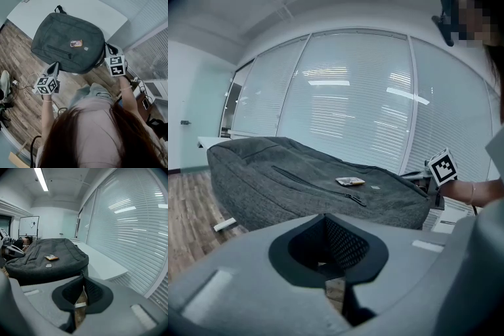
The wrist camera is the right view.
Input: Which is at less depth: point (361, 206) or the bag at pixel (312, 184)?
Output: point (361, 206)
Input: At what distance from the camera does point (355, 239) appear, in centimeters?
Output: approximately 6.5 cm
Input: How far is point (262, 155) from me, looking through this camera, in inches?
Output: approximately 6.5 in
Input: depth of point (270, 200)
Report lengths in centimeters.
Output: approximately 9.4 cm
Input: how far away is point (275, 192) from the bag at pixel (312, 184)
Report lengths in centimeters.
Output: approximately 7.7 cm
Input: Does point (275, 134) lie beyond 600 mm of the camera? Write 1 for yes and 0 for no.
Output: 1
